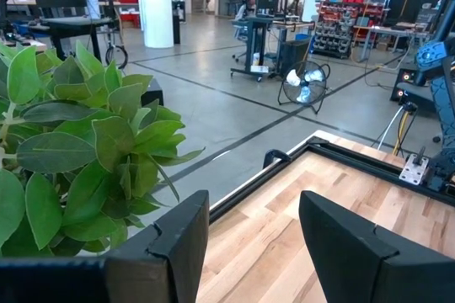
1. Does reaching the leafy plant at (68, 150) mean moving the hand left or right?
left
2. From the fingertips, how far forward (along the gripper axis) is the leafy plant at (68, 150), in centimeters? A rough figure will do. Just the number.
4
